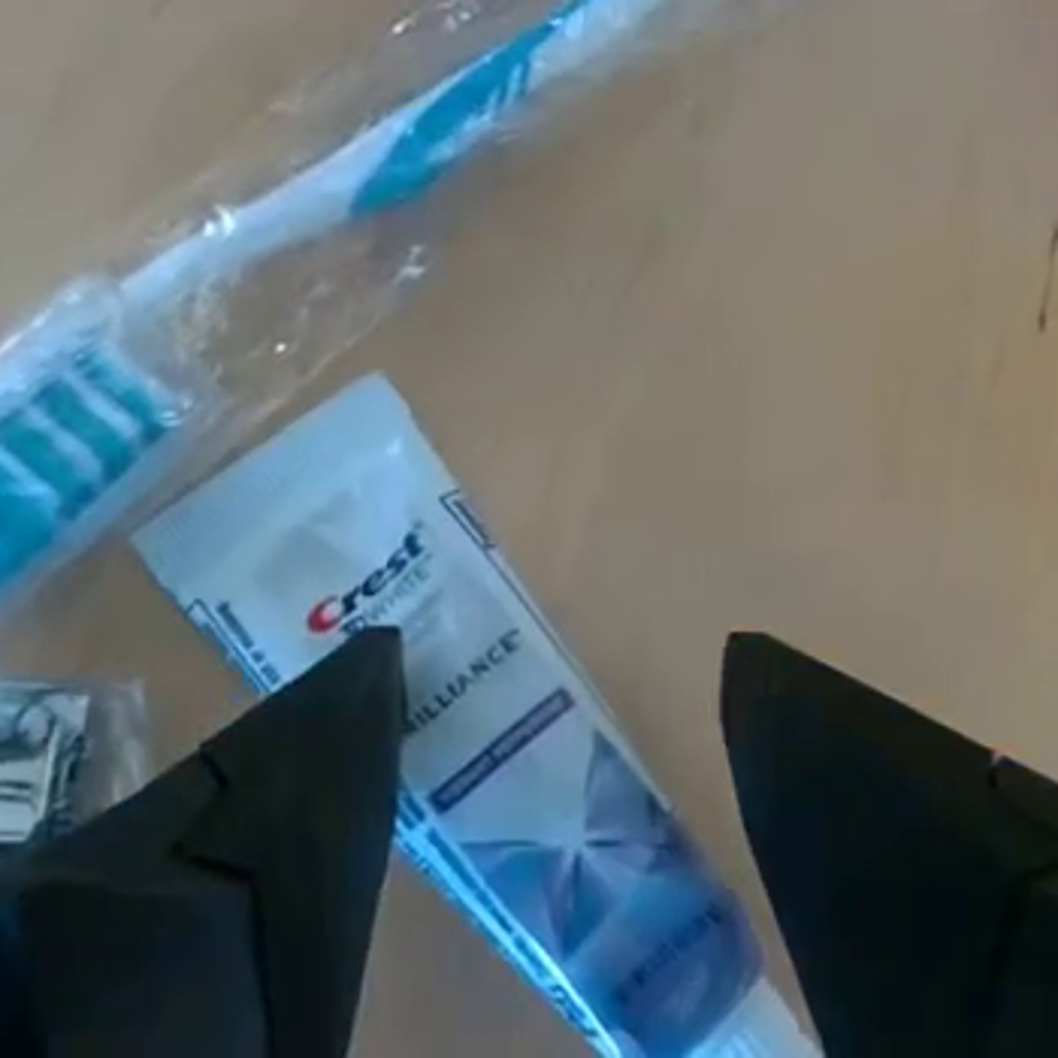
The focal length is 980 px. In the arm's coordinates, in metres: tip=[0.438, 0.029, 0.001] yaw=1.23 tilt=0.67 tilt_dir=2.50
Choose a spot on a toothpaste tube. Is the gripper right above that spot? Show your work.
Toothpaste tube: pixel (324, 545)
Spot straight below the gripper: (573, 677)
Error right in the image: about -0.027 m
Error up in the image: about 0.015 m
Image right, in the arm's axes = (cos(yaw), sin(yaw)) = (cos(1.23), sin(1.23)) = (0.334, 0.942)
Image up, in the arm's axes = (-sin(yaw), cos(yaw)) = (-0.942, 0.334)
Move = error right * image right + error up * image up = -0.027 * (0.334, 0.942) + 0.015 * (-0.942, 0.334) = (-0.023, -0.020) m
New position = tip + move = (0.438, 0.029) + (-0.023, -0.020) = (0.415, 0.009) m
Distance to move = sqrt((-0.023)^2 + (-0.020)^2) = 0.030 m
Lined up (within 0.02 m)? 0.030 >= 0.02, so no
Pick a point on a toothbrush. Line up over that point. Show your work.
Toothbrush: pixel (16, 473)
Spot straight below the gripper: (573, 677)
Error right in the image: about -0.061 m
Error up in the image: about 0.019 m
Image right, in the arm's axes = (cos(yaw), sin(yaw)) = (cos(1.23), sin(1.23)) = (0.334, 0.942)
Image up, in the arm's axes = (-sin(yaw), cos(yaw)) = (-0.942, 0.334)
Move = error right * image right + error up * image up = -0.061 * (0.334, 0.942) + 0.019 * (-0.942, 0.334) = (-0.038, -0.051) m
New position = tip + move = (0.438, 0.029) + (-0.038, -0.051) = (0.400, -0.022) m
Distance to move = sqrt((-0.038)^2 + (-0.051)^2) = 0.064 m
Lined up to begin with (within 0.02 m)? 0.064 >= 0.02, so no
